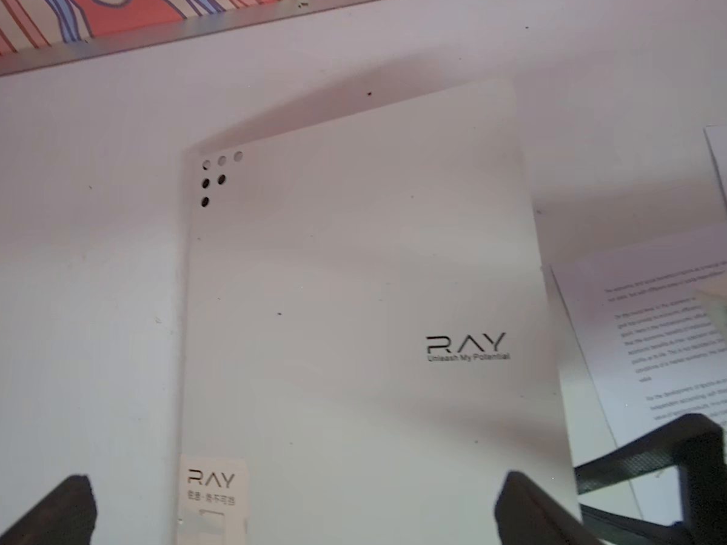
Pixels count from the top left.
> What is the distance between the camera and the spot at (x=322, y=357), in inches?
Approximately 9.8 inches.
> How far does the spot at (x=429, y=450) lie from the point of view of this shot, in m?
Approximately 0.216 metres.
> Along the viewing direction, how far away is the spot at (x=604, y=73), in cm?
Approximately 40.3 centimetres.
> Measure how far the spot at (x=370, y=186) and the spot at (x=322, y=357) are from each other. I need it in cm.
Approximately 10.7 centimetres.
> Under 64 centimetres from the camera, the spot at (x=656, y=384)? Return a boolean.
True
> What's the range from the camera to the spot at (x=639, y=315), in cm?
Approximately 35.5 centimetres.
